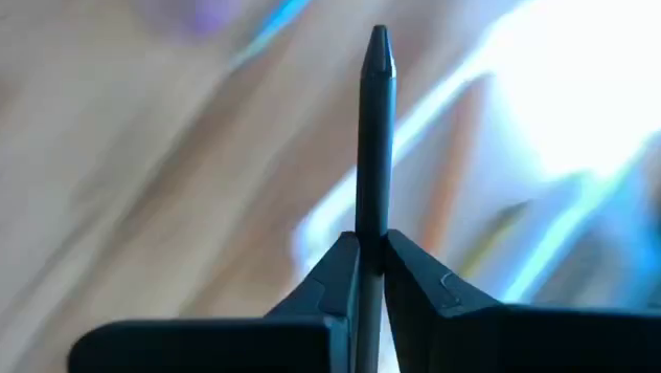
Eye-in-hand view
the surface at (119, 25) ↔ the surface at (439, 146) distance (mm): 186
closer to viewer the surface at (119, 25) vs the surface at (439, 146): surface at (119, 25)
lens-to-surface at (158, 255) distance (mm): 157
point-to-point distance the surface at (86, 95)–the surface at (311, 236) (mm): 122
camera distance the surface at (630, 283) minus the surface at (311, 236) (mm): 169
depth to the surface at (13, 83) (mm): 129
